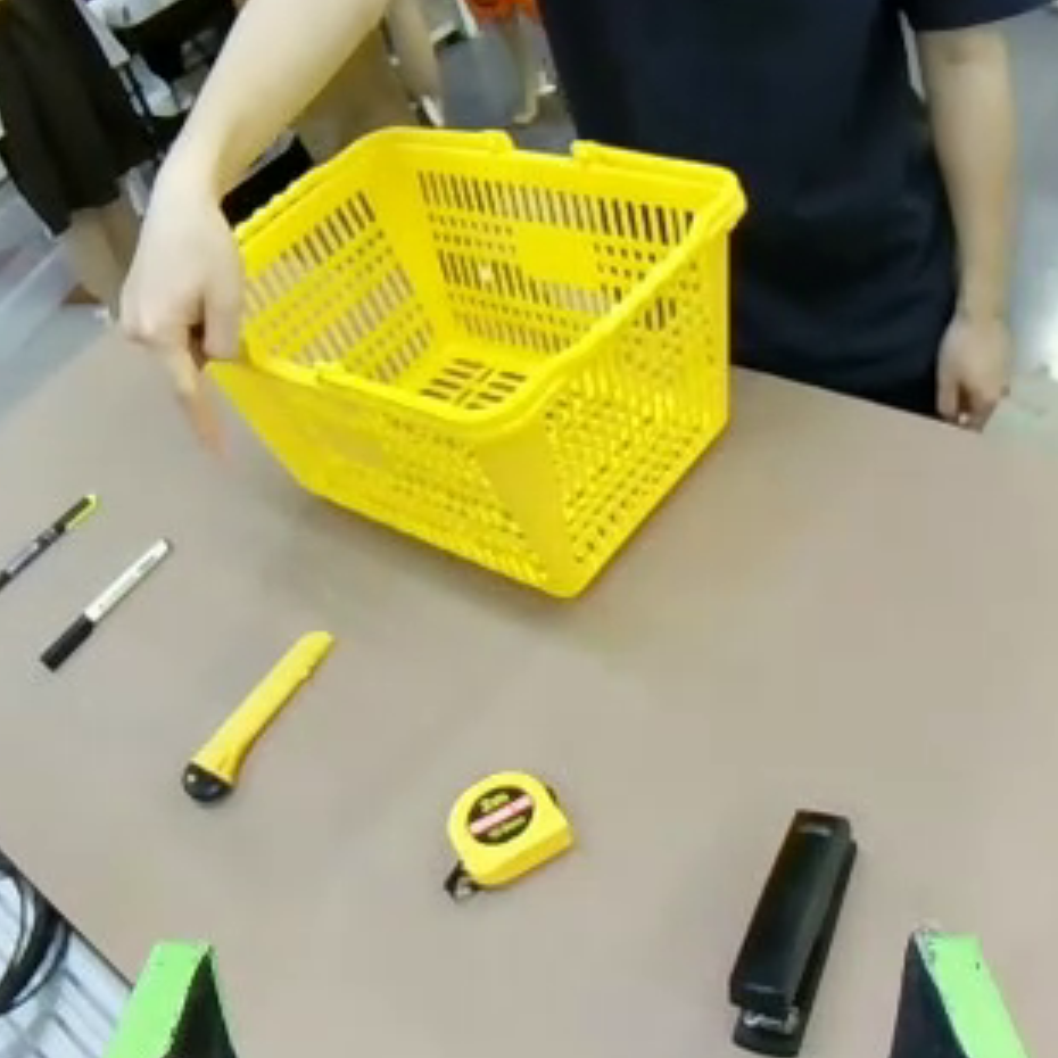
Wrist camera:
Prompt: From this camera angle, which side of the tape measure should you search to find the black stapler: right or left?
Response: right

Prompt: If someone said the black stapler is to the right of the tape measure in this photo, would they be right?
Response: yes

